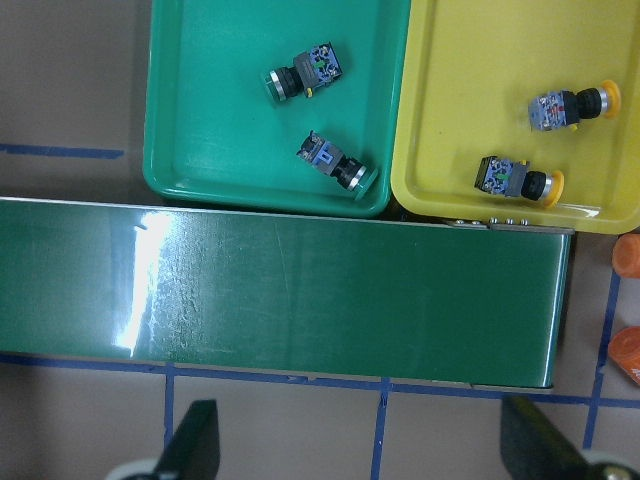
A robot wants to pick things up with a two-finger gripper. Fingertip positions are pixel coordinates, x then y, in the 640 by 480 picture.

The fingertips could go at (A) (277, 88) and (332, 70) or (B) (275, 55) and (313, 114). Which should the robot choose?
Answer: B

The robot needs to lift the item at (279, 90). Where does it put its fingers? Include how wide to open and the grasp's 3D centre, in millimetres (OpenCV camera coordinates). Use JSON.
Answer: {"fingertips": [[289, 53], [319, 104]], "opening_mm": 59, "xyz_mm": [-18, -164, 475]}

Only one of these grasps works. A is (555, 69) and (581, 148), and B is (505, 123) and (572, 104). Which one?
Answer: A

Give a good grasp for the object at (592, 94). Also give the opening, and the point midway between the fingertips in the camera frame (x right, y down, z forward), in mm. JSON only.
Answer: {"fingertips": [[564, 82], [570, 141]], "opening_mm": 60, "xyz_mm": [250, -131, 474]}

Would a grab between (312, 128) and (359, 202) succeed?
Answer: No

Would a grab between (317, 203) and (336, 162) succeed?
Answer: No

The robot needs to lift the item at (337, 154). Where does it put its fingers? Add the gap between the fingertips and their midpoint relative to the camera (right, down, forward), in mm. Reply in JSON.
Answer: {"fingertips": [[322, 185], [350, 144]], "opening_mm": 51, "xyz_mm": [15, -78, 485]}

